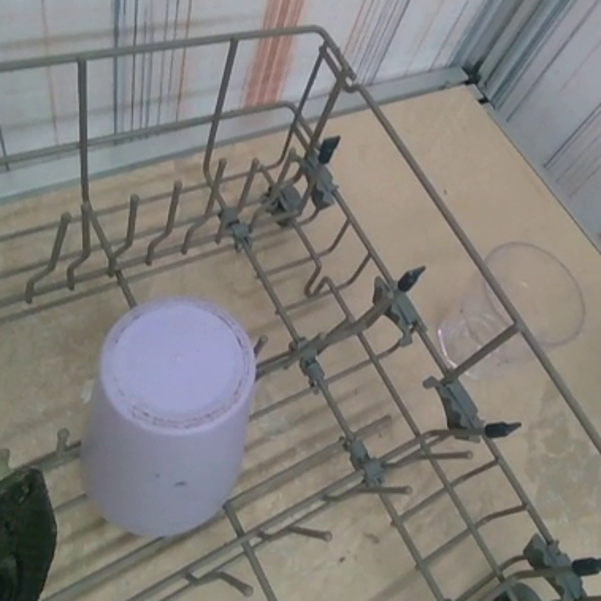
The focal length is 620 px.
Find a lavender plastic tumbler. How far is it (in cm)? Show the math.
Location: (175, 387)
Edges: (90, 401), (244, 432)
Apparent size = sqrt((244 - 90)^2 + (432 - 401)^2) = 157 px
Actual size: about 6.3 cm
Distance from the camera = focal length * actual size / apparent size = 620 * 6.3 / 157 = 24.9 cm
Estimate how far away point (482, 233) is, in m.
0.576
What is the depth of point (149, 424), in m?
0.229
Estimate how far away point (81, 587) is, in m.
0.340
